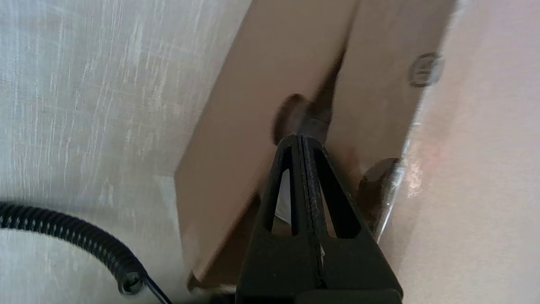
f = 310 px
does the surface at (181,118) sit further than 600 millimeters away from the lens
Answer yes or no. No
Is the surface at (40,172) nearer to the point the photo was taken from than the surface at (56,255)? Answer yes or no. Yes
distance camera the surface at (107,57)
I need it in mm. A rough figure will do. About 249 millimeters
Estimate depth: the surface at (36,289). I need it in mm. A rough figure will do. About 355 millimeters
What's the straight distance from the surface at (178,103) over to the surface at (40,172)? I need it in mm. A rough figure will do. About 142 millimeters
